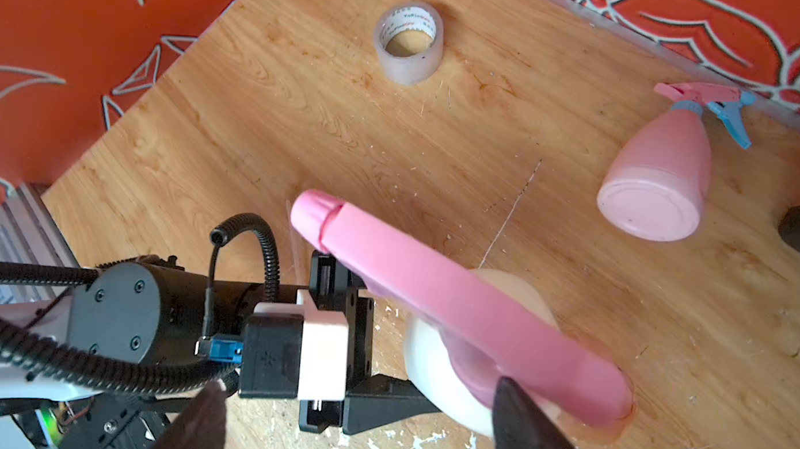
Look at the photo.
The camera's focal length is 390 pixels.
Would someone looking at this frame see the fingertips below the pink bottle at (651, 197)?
Yes.
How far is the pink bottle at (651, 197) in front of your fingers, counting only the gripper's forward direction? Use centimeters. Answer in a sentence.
In the pointing direction, the distance still to close between the jaws and the pink bottle at (651, 197) is 26cm.
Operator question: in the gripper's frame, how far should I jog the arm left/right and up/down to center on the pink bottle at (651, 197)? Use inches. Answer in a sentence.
To line the gripper up with the pink bottle at (651, 197) in its own frame, it should move 11in to the right and 3in down.
